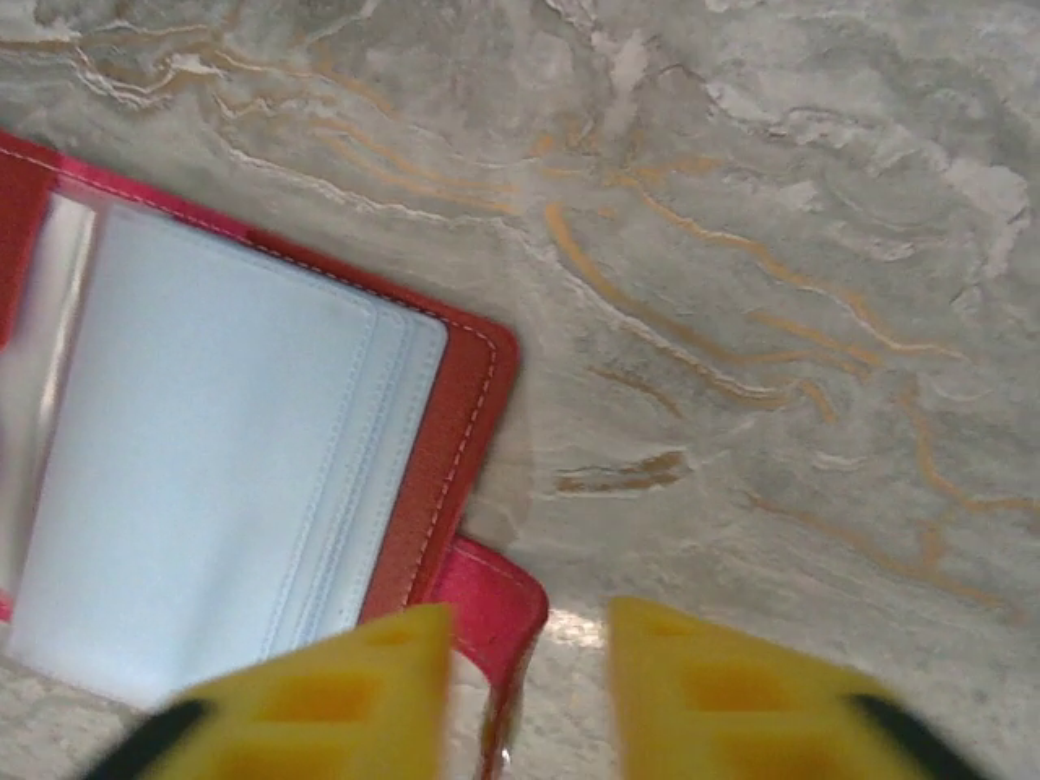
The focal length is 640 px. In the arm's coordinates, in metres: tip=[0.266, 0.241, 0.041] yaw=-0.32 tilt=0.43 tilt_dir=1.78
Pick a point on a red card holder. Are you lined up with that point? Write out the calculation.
Red card holder: pixel (428, 564)
Where the gripper would land: (561, 567)
Offset right in the image ≈ -0.026 m
Offset up in the image ≈ 0.000 m
Image right, in the arm's axes = (cos(yaw), sin(yaw)) = (cos(-0.32), sin(-0.32)) = (0.949, -0.315)
Image up, in the arm's axes = (-sin(yaw), cos(yaw)) = (0.315, 0.949)
Move = offset right × image right + offset up × image up = -0.026 × (0.949, -0.315) + 0.000 × (0.315, 0.949) = (-0.025, 0.008) m
New position = tip + move = (0.266, 0.241) + (-0.025, 0.008) = (0.241, 0.249) m
Distance to move = √((-0.025)² + 0.008²) = 0.026 m
Lined up (within 0.02 m)? 0.026 ≥ 0.02, so no
